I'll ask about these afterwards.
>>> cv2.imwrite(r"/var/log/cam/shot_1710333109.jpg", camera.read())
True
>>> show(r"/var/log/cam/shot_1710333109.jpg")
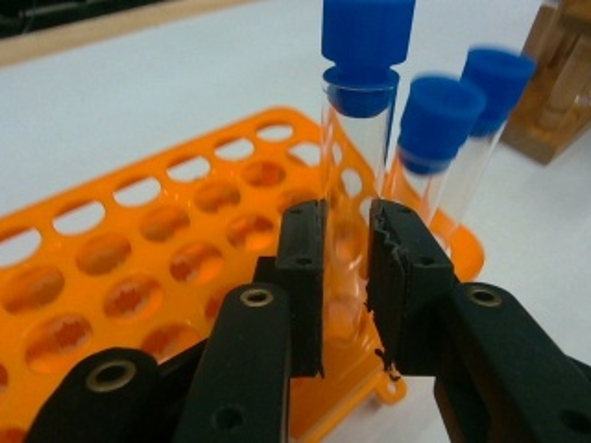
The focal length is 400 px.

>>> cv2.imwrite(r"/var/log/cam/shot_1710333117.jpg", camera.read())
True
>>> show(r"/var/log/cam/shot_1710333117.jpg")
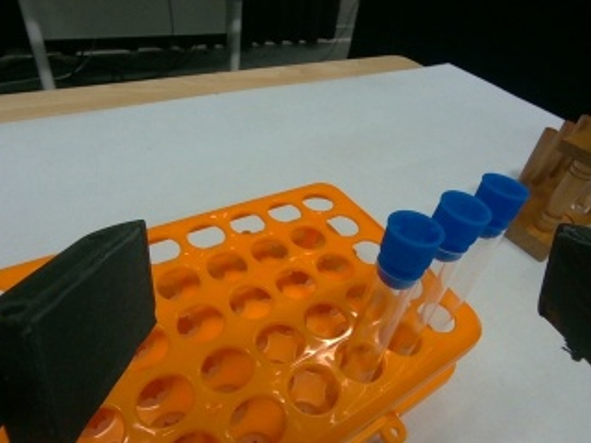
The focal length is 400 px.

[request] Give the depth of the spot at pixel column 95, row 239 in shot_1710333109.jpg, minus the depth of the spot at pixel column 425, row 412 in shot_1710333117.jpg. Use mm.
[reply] -48
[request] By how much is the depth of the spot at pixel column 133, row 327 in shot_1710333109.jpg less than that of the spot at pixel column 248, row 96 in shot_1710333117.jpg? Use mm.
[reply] 311
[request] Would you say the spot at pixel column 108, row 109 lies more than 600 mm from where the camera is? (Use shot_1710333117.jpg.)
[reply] nope
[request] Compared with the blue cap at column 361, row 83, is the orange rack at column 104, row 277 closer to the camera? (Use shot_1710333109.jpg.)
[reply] nope
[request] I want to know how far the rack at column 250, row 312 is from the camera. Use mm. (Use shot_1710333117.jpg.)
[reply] 172
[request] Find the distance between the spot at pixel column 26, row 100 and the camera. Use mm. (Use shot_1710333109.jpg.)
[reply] 282
